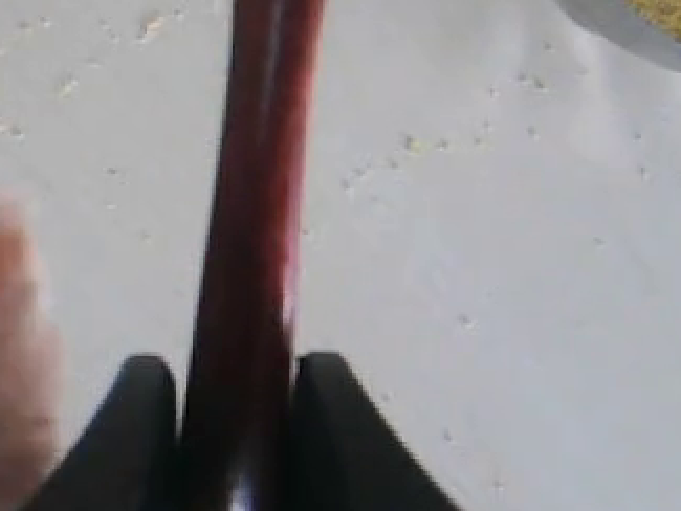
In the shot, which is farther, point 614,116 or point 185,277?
point 614,116

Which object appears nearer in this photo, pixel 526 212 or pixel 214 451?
pixel 214 451

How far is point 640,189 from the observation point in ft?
1.022

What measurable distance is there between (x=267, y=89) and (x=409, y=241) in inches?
7.56

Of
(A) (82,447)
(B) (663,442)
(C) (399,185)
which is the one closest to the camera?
(A) (82,447)

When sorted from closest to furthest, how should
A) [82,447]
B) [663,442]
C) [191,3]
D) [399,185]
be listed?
[82,447] → [191,3] → [399,185] → [663,442]

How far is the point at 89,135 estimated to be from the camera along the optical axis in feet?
0.842

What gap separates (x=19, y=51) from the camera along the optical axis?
24.8cm

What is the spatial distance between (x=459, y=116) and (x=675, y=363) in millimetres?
102

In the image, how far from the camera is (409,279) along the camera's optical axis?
0.292 meters

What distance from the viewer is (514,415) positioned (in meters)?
0.309

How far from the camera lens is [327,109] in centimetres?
27.7

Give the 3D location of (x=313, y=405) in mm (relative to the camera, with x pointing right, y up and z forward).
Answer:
(-3, -15, 105)

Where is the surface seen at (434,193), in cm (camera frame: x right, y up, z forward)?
(2.6, 1.7, 29.1)

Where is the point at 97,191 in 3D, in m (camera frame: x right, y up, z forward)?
(-0.062, 0.016, 0.260)

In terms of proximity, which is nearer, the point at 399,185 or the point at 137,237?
the point at 137,237

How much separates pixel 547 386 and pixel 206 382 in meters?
0.220

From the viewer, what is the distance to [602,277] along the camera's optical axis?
31.2 cm

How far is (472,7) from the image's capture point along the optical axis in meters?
0.286

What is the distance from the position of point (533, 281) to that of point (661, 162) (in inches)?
2.06

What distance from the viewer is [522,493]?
1.031 feet

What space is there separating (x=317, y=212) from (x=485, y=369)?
6.8 cm

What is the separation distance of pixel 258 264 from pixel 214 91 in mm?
170
